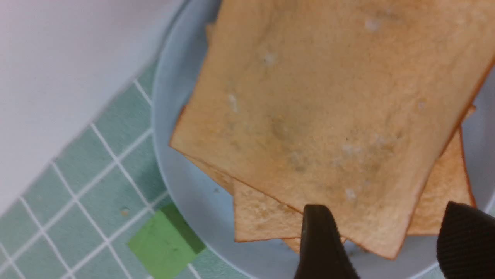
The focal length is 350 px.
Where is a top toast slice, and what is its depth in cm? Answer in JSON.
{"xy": [328, 109], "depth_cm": 14.4}
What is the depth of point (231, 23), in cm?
14.9
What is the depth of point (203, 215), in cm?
21.3
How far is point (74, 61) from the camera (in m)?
0.205
